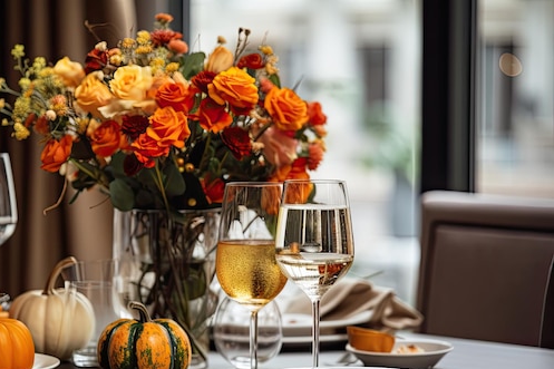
est. distance the glass vase at (169, 268) to the wine glass at (249, 251)	0.2 metres
camera depth of the wine glass at (249, 251)	1.9 metres
foreground pick, pixel (326, 220) vs pixel (136, 58)	pixel (326, 220)
the glass vase camera distance	2.0 metres
the flower bouquet camera range	1.9 metres
pixel (138, 263) z distance from camera	2.0 metres
pixel (196, 311) depth	2.0 metres
